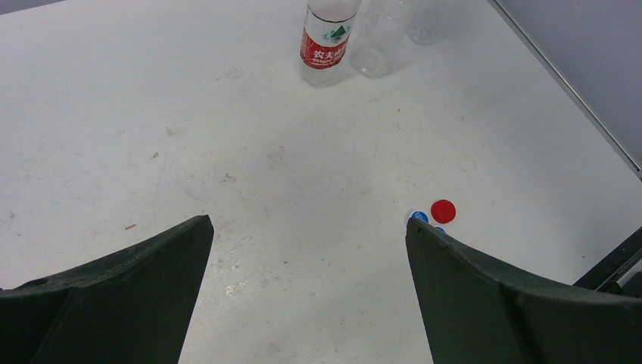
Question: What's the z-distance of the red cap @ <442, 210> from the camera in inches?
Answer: 17.5 inches

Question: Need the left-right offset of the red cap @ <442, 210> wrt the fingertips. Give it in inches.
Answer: Right by 6.7 inches

